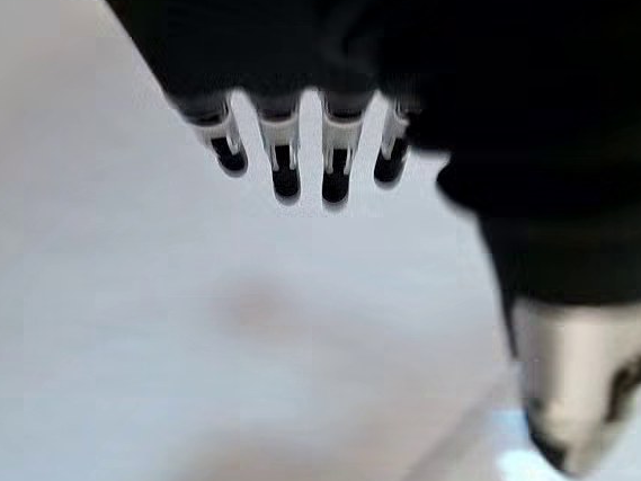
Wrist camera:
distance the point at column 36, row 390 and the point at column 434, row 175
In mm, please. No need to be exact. 760 millimetres
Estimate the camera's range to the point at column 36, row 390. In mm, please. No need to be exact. 527 millimetres
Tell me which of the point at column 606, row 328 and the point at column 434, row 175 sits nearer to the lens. the point at column 606, row 328
